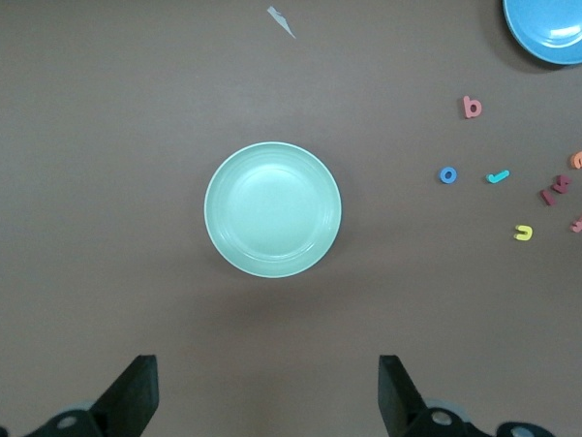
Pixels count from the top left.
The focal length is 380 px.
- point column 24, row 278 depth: 56.4 cm
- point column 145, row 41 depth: 52.3 cm
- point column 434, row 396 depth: 62.6 cm
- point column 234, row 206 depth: 55.8 cm
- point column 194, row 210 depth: 56.2 cm
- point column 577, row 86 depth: 56.2 cm
